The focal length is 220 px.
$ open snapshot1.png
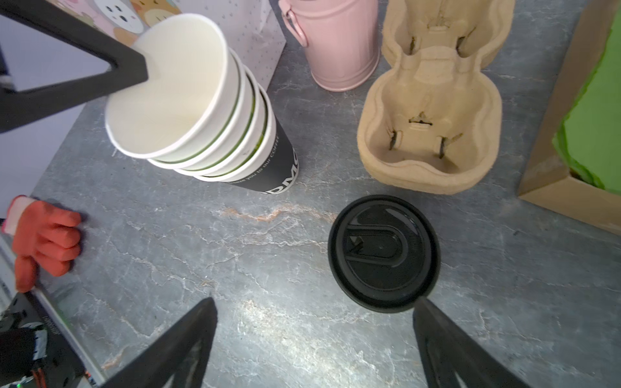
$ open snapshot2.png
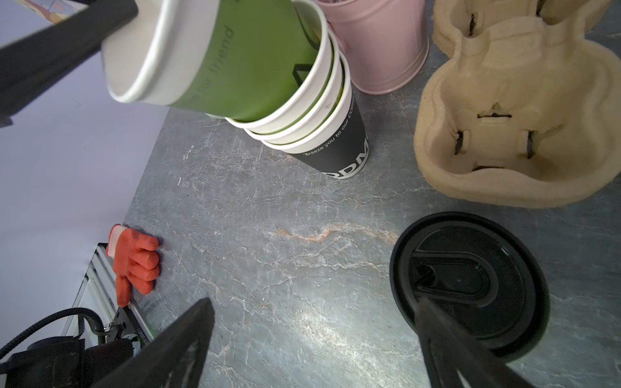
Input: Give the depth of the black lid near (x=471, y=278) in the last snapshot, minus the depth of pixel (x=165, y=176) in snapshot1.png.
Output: -19.7 cm.
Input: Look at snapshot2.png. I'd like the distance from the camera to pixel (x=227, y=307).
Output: 30.2 cm.
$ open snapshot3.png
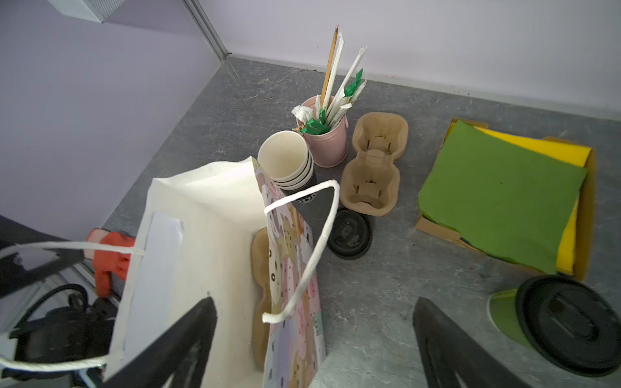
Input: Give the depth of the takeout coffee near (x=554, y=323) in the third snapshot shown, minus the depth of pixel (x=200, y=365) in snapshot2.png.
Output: 14.2 cm.
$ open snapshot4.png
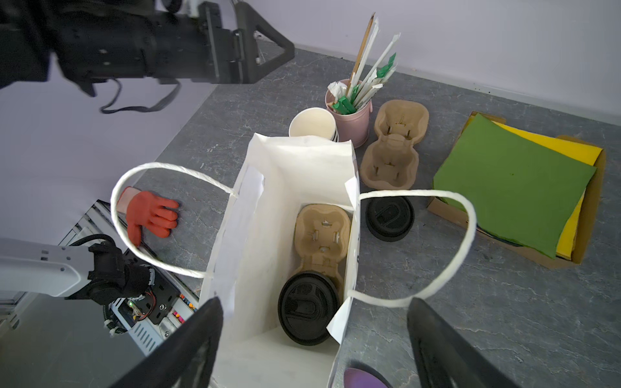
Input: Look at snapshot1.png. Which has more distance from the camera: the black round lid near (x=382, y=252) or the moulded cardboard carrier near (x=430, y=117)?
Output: The moulded cardboard carrier.
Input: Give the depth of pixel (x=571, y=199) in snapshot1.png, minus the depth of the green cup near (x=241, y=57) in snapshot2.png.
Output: 7.2 cm.
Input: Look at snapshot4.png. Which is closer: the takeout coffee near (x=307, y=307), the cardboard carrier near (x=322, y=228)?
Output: The takeout coffee.
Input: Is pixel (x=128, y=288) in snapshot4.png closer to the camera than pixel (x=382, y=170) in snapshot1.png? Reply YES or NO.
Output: NO.
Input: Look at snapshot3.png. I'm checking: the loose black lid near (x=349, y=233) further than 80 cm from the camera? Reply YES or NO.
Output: NO.
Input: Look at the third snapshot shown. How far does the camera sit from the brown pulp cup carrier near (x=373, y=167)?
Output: 42.5 cm.
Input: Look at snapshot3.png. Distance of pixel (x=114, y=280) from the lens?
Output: 51.1 cm.
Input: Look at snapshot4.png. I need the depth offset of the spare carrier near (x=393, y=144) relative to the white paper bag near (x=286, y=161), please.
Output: 16.4 cm.
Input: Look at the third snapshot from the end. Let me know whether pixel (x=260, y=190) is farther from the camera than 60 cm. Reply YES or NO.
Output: NO.
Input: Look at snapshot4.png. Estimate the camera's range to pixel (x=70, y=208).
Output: 59.6 cm.
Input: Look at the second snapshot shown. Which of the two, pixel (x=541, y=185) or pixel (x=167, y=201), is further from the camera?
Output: Pixel (x=167, y=201).
